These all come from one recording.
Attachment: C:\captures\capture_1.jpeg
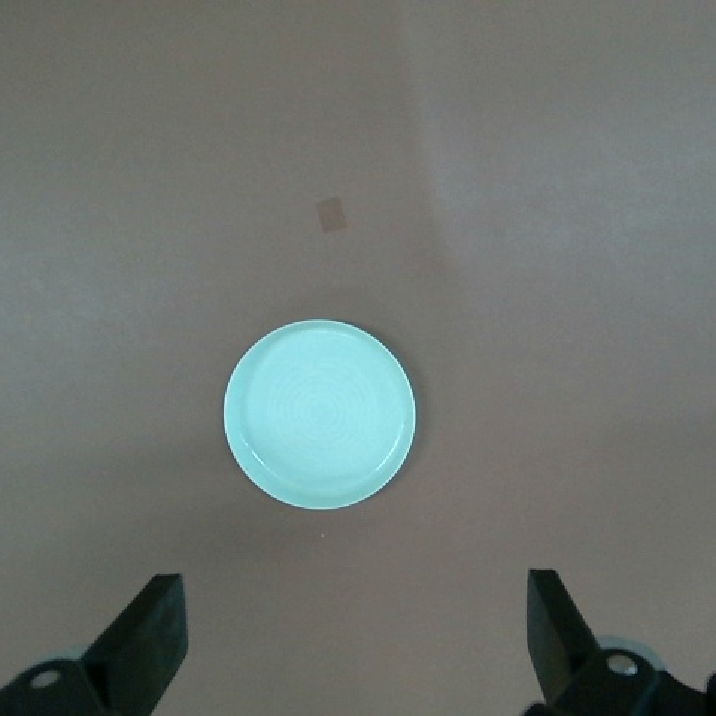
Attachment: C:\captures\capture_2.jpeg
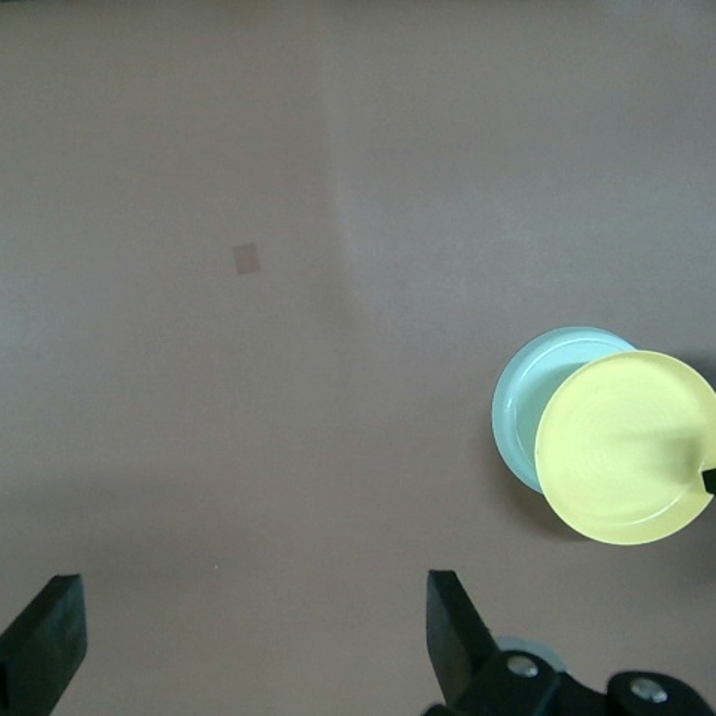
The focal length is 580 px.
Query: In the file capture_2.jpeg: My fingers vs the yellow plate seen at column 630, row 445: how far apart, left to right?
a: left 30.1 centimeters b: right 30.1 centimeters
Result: b
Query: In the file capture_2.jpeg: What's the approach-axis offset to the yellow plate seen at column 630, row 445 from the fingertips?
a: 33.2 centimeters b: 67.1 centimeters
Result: a
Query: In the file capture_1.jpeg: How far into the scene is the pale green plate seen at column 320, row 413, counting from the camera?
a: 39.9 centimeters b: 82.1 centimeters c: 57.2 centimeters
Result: c
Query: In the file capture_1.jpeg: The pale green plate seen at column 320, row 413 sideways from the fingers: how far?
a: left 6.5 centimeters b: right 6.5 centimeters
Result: a
